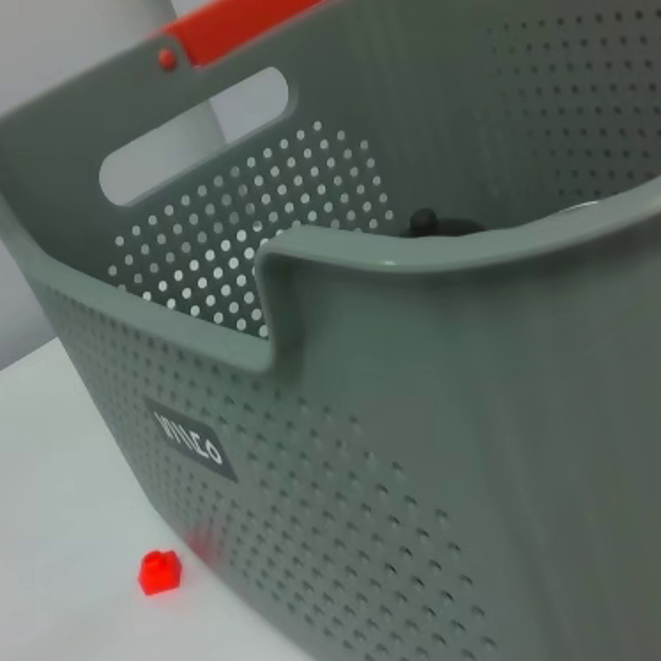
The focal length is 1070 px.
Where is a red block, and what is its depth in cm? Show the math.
Pixel: (158, 573)
Edges: (160, 550), (160, 594)
Size in the image = 594 - 550 = 44 px
True size ~ 1.9 cm
Depth = focal length * true size / size in the image = 1070 * 1.9 / 44 = 46.2 cm
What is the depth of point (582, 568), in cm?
21.9
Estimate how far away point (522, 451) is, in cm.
20.5
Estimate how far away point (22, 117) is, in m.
0.458
